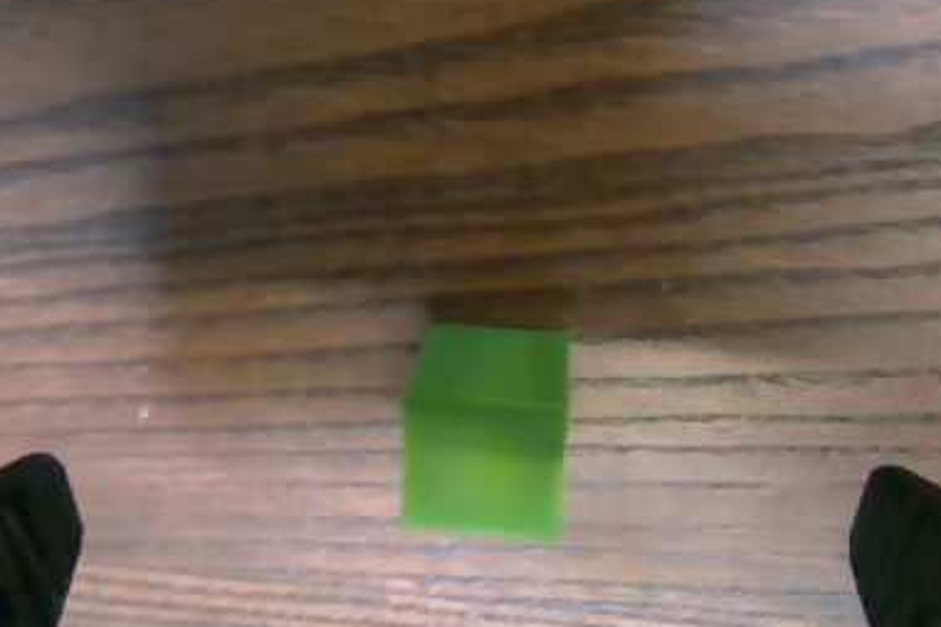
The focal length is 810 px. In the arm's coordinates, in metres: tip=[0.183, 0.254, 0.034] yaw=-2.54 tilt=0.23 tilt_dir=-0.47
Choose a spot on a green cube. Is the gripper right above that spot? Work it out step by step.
Green cube: pixel (485, 430)
Where the gripper would land: (483, 412)
Offset right in the image ≈ 0.001 m
Offset up in the image ≈ -0.003 m
Image right, in the arm's axes = (cos(yaw), sin(yaw)) = (cos(-2.54), sin(-2.54)) = (-0.824, -0.566)
Image up, in the arm's axes = (-sin(yaw), cos(yaw)) = (0.566, -0.824)
Move = offset right * image right + offset up * image up = 0.001 * (-0.824, -0.566) + (-0.003) * (0.566, -0.824) = (-0.003, 0.002) m
New position = tip + move = (0.183, 0.254) + (-0.003, 0.002) = (0.180, 0.256) m
Distance to move = sqrt((-0.003)^2 + 0.002^2) = 0.004 m
Lined up (within 0.02 m)? 0.004 < 0.02, so yes
